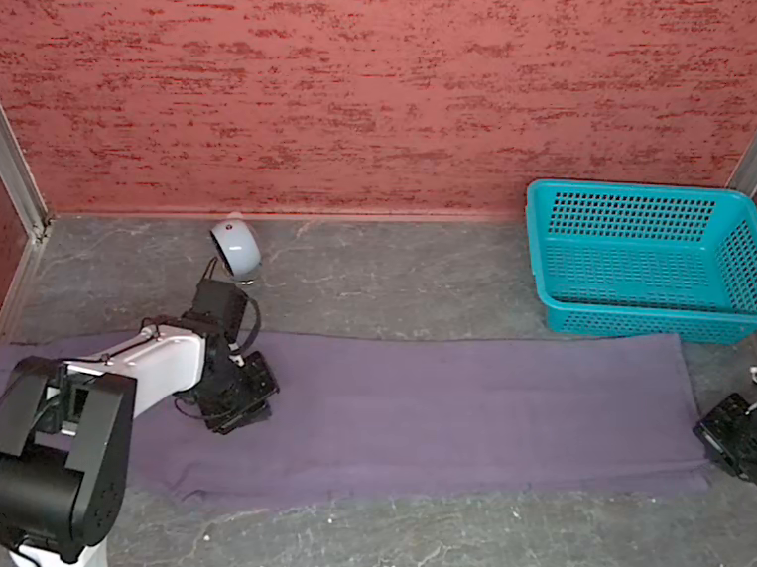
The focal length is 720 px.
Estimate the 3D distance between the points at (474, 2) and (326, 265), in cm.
45.7
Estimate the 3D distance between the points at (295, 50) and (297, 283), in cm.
35.9
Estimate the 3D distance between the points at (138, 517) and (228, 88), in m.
0.612
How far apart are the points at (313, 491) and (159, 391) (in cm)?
33.3
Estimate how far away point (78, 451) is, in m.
0.523
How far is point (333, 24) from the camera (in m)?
0.982
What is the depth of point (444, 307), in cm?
112.7
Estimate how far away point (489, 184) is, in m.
1.215
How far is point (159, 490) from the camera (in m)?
0.921
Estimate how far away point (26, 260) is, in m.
1.234
